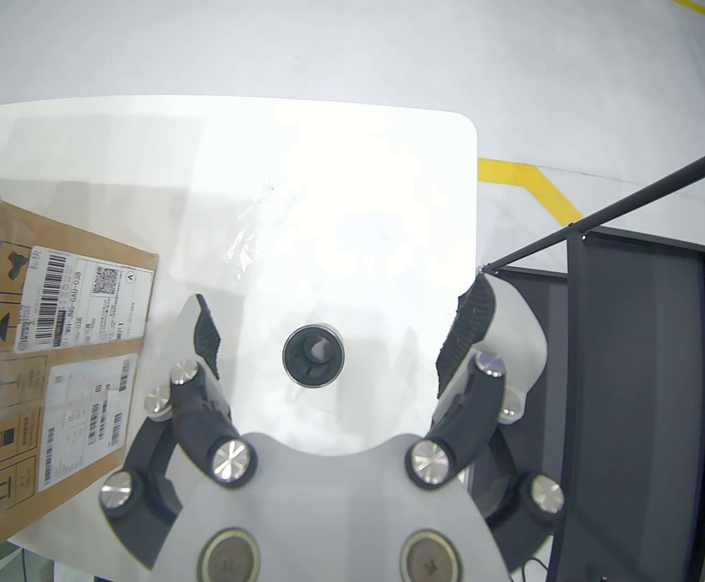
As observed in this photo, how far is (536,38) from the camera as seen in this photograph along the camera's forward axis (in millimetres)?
1096

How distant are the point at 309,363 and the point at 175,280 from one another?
0.633 feet

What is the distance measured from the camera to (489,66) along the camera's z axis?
1061 mm

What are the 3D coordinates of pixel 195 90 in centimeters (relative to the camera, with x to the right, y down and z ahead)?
(-59.6, -76.7, 102.0)

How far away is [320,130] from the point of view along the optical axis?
324 mm

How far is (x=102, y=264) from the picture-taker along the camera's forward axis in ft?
0.742

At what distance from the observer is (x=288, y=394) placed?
0.907 feet

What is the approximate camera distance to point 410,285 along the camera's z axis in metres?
0.287

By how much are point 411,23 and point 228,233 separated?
143.1 cm

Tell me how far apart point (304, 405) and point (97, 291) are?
0.221m

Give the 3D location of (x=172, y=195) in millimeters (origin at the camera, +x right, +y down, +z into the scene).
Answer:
(-206, -102, 311)

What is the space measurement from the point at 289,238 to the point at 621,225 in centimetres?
129.2

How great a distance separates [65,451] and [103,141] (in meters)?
0.360

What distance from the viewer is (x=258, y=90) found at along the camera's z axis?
3.353ft

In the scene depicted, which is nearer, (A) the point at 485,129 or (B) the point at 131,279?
(B) the point at 131,279

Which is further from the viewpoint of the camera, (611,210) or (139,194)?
(611,210)

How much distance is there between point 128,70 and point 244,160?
131.5 cm

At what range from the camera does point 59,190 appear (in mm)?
315

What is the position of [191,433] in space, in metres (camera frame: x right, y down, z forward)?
(-0.039, 0.040, 0.066)

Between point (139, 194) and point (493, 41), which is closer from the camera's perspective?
point (139, 194)

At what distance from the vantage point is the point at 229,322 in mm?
289

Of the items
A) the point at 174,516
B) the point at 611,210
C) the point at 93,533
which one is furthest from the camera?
the point at 611,210

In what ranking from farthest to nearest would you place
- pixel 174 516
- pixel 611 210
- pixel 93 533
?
pixel 611 210, pixel 93 533, pixel 174 516
